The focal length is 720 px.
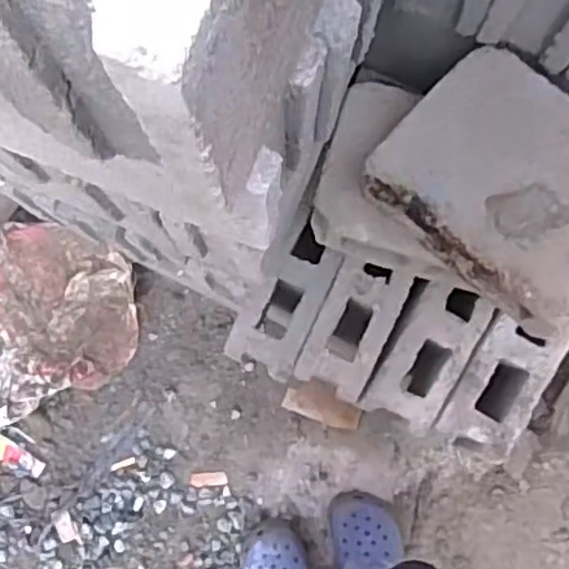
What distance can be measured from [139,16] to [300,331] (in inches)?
30.88

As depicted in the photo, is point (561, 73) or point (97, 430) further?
point (97, 430)

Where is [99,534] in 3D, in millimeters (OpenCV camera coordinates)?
(-333, 449, 1249)

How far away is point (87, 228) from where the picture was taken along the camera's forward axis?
102.0cm

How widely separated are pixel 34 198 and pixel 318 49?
691 mm

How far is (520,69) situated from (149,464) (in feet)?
2.911

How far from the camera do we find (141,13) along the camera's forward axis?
0.702 ft

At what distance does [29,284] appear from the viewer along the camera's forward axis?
1.209 metres

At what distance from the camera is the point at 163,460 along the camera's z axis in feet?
4.209

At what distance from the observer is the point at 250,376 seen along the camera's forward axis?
1330mm

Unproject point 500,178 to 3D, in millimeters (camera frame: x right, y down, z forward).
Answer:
(220, -107, 771)

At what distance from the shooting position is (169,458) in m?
1.286

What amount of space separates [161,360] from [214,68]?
3.671 feet

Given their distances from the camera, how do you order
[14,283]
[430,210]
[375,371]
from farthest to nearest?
[14,283], [375,371], [430,210]

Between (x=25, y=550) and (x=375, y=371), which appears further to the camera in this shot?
(x=25, y=550)

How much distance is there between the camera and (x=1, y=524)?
1.204m

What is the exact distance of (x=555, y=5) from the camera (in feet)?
2.333

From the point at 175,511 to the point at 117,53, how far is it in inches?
45.86

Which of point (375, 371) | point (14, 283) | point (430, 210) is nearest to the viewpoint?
point (430, 210)

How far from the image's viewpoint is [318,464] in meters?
1.308

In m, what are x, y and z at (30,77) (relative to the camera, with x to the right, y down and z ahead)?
(-0.098, -0.079, 0.275)

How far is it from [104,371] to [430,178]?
0.752 m

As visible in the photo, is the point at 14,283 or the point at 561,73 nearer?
the point at 561,73
